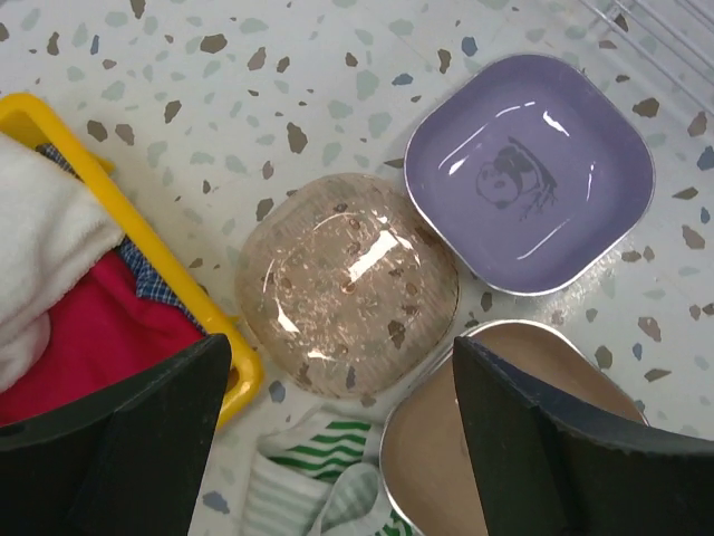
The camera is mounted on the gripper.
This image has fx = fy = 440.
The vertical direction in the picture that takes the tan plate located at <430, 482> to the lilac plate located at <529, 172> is up.
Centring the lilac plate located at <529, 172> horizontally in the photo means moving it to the left.
